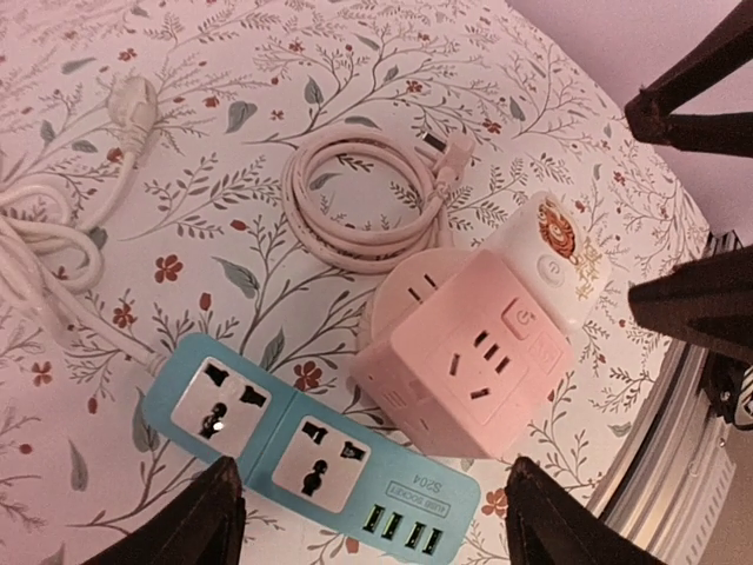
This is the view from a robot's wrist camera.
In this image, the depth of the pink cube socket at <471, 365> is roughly 131 millimetres.
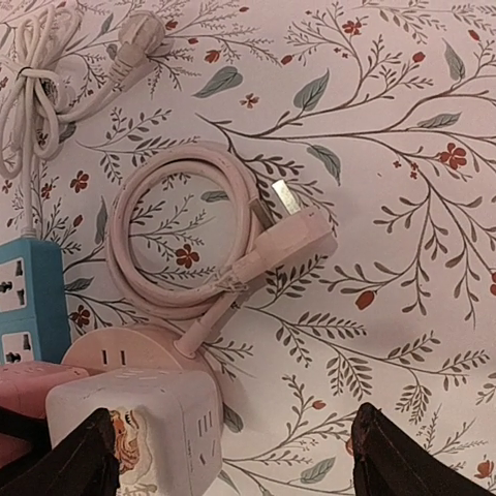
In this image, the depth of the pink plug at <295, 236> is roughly 160 millimetres.
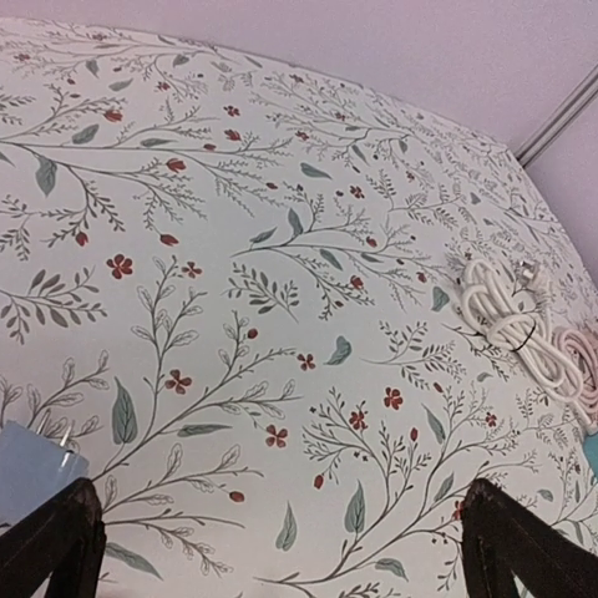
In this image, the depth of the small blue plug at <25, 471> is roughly 143 millimetres.
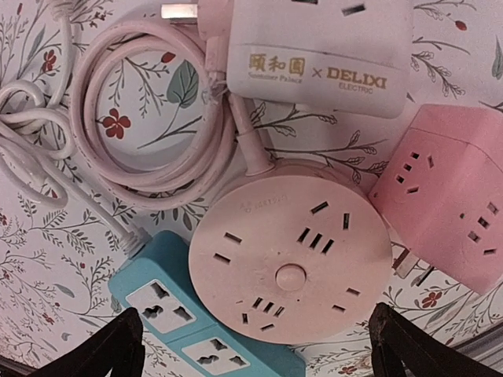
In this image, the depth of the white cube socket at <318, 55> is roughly 65 millimetres.
